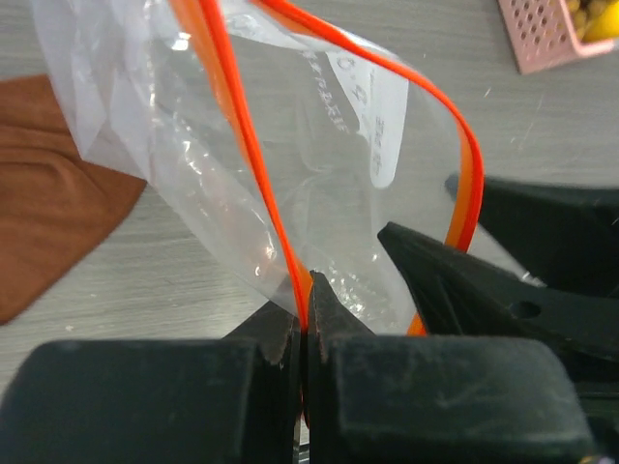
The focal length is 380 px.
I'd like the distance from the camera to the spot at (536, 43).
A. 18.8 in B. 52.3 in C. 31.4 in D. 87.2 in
A
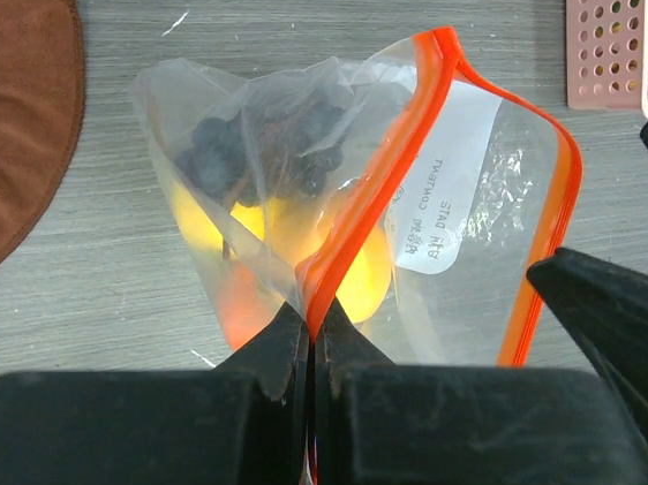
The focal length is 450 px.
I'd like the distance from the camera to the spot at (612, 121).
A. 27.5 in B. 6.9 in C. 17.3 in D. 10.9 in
C
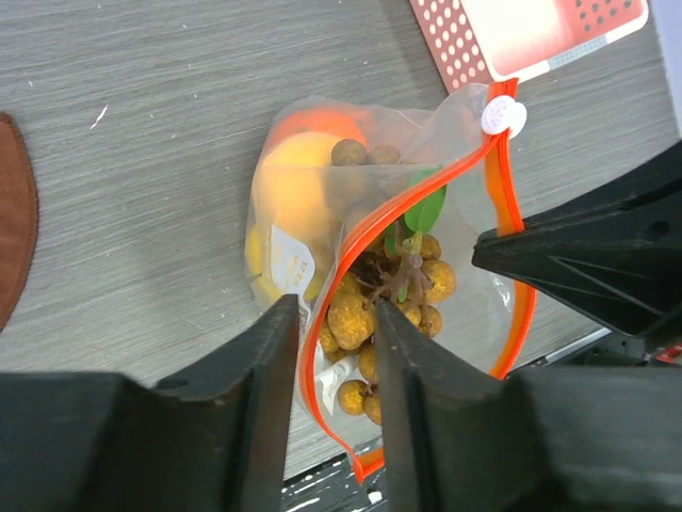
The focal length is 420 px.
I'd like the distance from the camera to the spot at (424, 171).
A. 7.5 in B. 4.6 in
A
